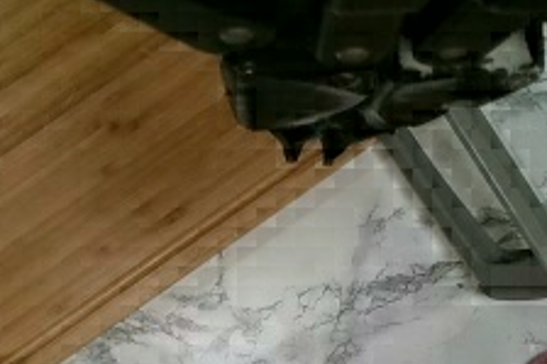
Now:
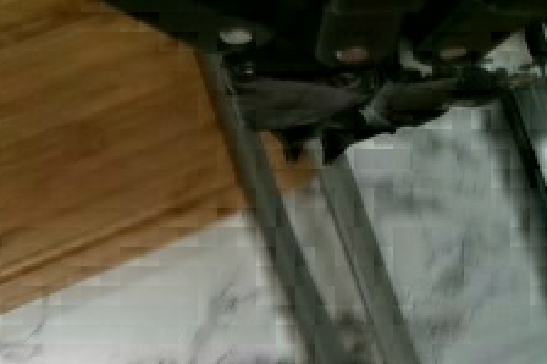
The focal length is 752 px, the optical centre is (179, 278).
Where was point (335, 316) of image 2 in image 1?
[478, 214]
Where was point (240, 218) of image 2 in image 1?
[372, 152]
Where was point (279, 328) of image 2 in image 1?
[428, 236]
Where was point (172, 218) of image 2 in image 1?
[312, 161]
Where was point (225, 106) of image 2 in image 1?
hidden
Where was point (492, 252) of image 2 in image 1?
out of view
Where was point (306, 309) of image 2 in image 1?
[447, 211]
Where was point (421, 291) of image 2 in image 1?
out of view
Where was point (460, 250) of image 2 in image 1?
out of view
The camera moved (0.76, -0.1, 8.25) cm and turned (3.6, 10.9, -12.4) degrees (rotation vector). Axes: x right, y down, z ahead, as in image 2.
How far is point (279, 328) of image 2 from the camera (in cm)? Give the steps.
Same point in image 1: (428, 236)
Lens distortion: small
With the camera's turn undone = (428, 236) rotated by (-3.6, -10.9, 12.4) degrees = (276, 321)
Shift in y = 321 - 328 = -7 px, too small to triangulate
Depth by eye ~ 46.1 cm
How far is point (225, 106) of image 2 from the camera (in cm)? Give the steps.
Same point in image 1: hidden, so can't triangulate
Depth by eye ~ 43.9 cm
